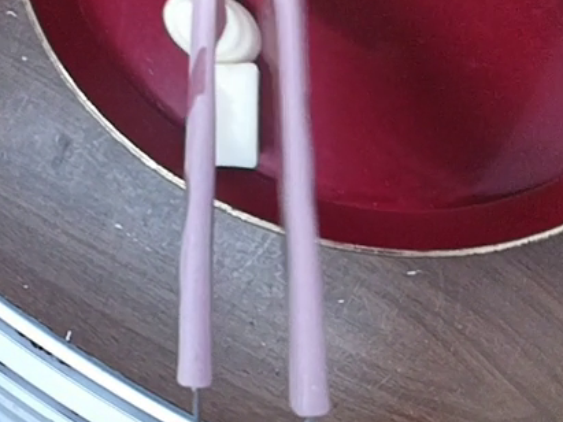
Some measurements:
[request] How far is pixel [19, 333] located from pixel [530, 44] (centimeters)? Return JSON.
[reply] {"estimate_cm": 27.8}
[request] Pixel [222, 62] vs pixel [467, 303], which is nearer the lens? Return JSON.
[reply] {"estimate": "pixel [222, 62]"}
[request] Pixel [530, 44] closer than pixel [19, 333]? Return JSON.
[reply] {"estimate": true}
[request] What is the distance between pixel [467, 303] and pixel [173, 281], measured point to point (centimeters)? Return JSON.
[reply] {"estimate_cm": 12.7}
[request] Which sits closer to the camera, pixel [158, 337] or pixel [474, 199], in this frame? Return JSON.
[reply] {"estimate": "pixel [474, 199]"}
